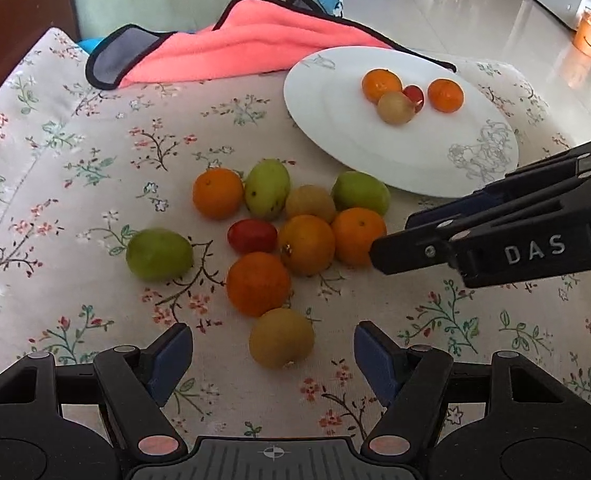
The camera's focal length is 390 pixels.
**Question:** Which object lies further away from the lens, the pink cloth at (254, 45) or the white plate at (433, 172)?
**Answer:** The pink cloth, by depth.

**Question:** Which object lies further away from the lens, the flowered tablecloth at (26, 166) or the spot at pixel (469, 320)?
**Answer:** The flowered tablecloth at (26, 166), by depth.

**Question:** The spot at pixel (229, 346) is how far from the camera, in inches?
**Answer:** 7.4 inches or so.

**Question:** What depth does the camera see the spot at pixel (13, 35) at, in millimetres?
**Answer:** Close to 251 millimetres.

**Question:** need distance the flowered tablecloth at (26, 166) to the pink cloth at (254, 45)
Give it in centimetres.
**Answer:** Roughly 22.4 centimetres.

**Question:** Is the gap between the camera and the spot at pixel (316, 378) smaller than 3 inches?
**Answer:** No

